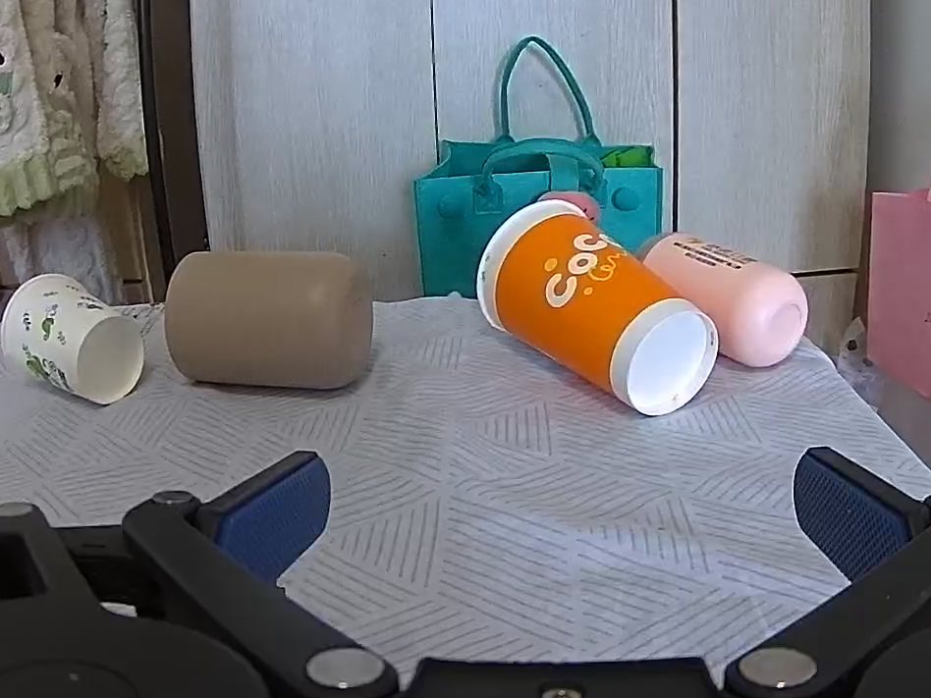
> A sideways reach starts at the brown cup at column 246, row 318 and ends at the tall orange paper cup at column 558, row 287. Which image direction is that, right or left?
Right
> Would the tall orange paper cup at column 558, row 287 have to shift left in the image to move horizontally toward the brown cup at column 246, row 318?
Yes
